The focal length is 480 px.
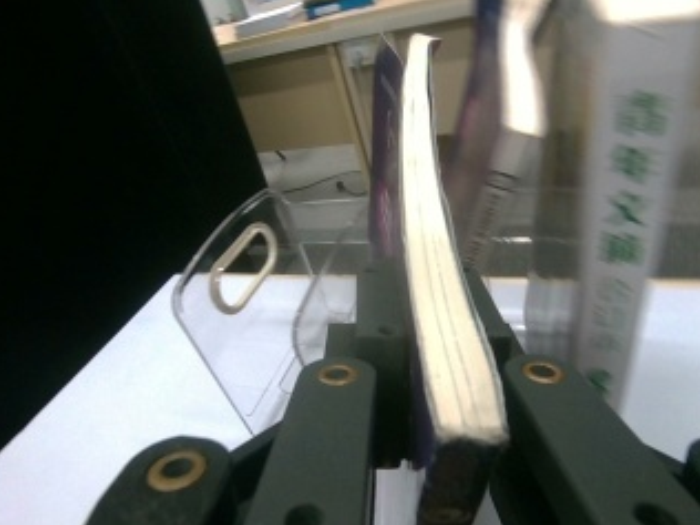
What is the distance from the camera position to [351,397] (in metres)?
0.066

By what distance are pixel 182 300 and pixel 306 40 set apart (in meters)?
1.432

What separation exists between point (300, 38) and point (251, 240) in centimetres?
137.3

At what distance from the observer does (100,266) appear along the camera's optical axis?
1.416 meters

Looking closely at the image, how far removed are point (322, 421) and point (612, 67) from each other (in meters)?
0.087

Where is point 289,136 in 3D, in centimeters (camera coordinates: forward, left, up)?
(182.6, 22.6, 47.4)

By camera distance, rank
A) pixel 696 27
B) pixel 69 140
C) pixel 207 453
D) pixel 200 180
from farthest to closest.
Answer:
pixel 200 180 → pixel 69 140 → pixel 696 27 → pixel 207 453

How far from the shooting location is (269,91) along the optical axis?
173.2 cm

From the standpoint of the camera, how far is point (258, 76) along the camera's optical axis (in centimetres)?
170.5

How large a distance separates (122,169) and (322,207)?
86.2 centimetres

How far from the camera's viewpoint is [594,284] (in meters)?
0.124

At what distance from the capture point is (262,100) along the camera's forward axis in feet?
5.797

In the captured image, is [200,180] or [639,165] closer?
[639,165]

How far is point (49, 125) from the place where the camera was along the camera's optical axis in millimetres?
1251

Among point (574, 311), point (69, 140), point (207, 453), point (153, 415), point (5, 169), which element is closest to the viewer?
point (207, 453)

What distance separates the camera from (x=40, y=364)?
50.12 inches

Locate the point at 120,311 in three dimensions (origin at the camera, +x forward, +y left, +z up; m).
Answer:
(1.488, 0.694, -0.149)

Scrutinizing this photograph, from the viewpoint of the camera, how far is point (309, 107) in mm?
1710

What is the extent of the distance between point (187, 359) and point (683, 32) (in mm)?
464

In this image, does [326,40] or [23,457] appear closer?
[23,457]

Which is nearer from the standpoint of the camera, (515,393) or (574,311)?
(515,393)

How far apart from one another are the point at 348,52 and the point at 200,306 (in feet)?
4.571

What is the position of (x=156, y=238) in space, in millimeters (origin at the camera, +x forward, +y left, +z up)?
(1591, 628, 79)
